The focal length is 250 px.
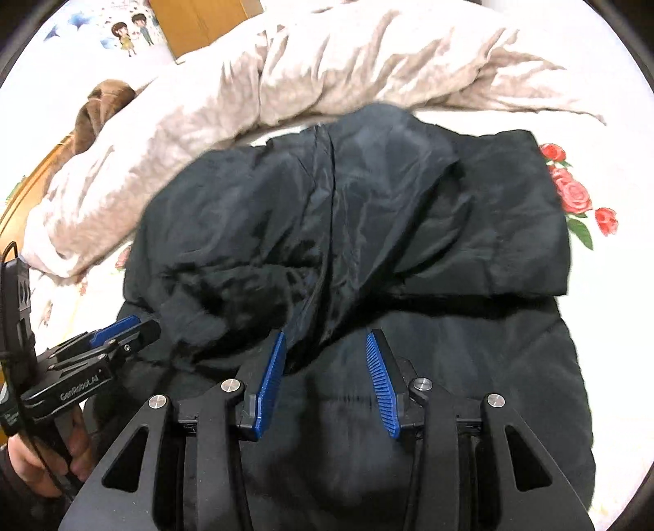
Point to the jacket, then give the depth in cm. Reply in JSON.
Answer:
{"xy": [368, 213], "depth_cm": 14.1}

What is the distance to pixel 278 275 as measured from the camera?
0.139 meters

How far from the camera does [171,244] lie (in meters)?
0.184

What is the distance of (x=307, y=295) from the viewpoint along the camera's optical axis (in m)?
0.137

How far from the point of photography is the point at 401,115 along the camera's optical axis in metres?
0.180

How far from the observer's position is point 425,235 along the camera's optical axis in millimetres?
135

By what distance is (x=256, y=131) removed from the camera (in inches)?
18.93

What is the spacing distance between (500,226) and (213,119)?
482mm

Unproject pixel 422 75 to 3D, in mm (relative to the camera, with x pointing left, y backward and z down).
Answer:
(-162, -302, -335)

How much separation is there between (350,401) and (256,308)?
0.253ft

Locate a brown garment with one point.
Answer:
[98,110]

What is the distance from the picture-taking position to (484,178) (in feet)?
0.476

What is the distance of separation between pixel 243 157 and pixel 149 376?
0.707 ft

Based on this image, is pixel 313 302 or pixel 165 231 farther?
pixel 165 231

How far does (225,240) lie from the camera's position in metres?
0.145

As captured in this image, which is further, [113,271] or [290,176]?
[113,271]

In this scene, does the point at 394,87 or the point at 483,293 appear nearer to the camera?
the point at 483,293

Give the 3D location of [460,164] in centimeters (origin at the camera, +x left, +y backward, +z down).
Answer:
(-9.2, -14.2, -7.5)

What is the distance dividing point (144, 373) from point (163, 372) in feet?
0.094
